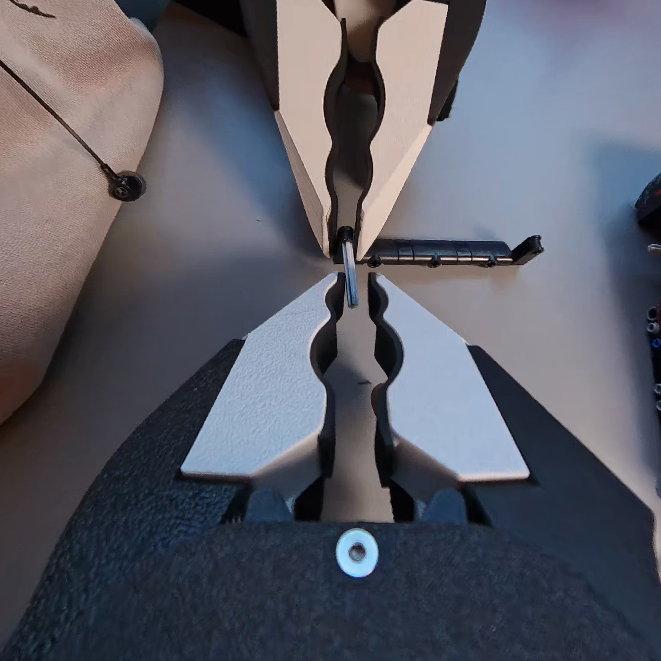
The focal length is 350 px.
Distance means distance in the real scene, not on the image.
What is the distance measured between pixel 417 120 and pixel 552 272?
0.115 m

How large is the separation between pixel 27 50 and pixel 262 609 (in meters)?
0.198

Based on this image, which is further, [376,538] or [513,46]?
[513,46]

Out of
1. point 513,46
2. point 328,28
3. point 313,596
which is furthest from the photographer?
point 513,46

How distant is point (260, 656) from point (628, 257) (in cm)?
24.3

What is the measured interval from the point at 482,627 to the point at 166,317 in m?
0.171

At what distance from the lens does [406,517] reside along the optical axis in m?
0.151

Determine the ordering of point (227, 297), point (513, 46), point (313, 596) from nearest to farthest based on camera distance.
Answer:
point (313, 596) < point (227, 297) < point (513, 46)

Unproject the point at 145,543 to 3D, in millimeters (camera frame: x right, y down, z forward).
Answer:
(-28, 32, 59)

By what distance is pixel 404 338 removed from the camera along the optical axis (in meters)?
0.096

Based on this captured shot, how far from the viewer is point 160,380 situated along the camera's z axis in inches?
6.66

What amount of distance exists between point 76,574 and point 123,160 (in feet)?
0.579

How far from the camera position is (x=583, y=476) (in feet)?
0.201

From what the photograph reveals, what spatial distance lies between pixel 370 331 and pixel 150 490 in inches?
4.87

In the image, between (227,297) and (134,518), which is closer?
(134,518)

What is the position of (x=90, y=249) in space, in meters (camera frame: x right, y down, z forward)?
(-0.103, -0.037, 0.160)

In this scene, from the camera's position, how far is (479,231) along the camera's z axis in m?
0.191

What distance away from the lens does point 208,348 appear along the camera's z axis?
0.173 m

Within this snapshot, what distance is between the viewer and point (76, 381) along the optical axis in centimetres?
16.9

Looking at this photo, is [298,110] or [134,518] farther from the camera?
[298,110]

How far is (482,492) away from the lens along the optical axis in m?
0.061

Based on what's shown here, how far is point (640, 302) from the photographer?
0.177m

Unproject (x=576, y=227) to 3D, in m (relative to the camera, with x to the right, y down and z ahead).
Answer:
(0.147, -0.062, 0.191)
